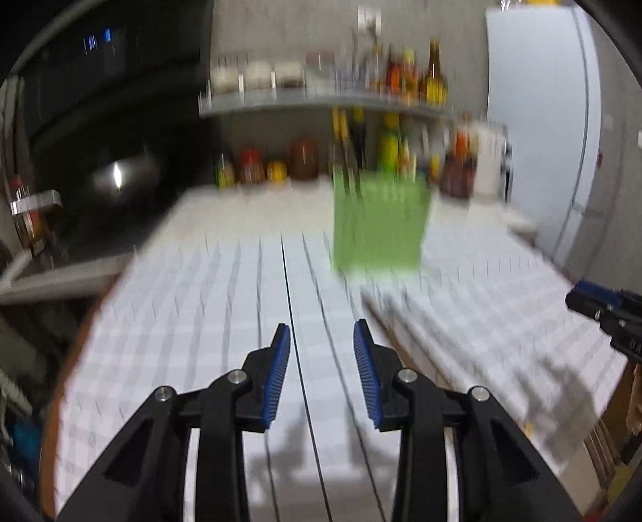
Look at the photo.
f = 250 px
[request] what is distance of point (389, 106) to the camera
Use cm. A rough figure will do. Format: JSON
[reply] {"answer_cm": 59}
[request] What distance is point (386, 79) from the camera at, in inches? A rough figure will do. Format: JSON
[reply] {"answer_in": 24}
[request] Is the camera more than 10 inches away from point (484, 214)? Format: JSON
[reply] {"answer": true}
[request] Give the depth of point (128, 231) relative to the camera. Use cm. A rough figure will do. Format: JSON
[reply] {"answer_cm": 49}
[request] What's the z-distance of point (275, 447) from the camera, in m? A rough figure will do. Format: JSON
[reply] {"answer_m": 0.17}
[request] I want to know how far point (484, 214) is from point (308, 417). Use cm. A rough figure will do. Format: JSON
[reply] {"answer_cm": 74}
